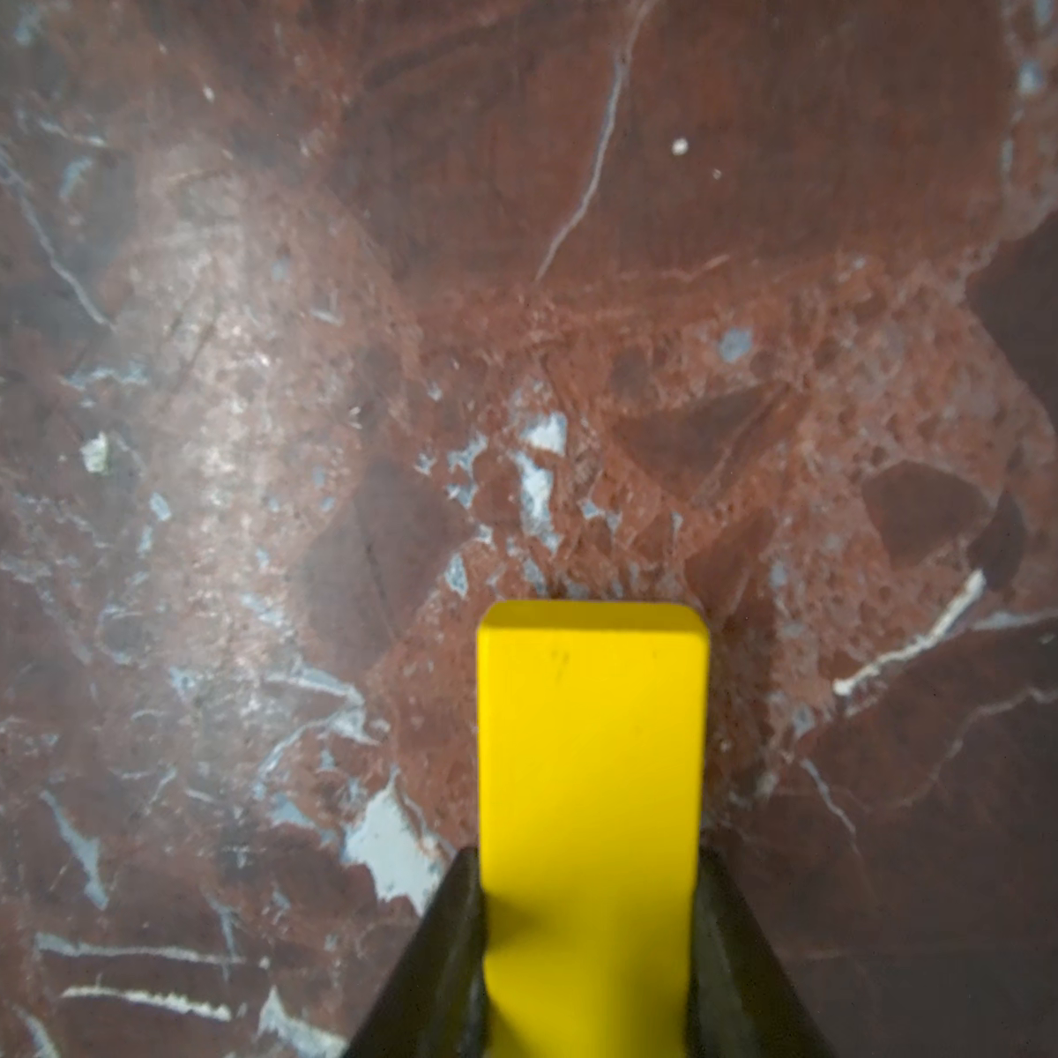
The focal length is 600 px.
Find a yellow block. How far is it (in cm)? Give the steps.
Location: (592, 674)
Edges: (480, 829), (697, 829)
Size in pixels = 697 - 480 = 217 px
Actual size ≈ 2.9 cm
Distance = focal length × actual size / size in pixels = 600 × 2.9 / 217 = 8.0 cm
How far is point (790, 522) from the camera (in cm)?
9.1
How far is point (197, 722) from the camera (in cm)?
10.0
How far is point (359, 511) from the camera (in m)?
0.094
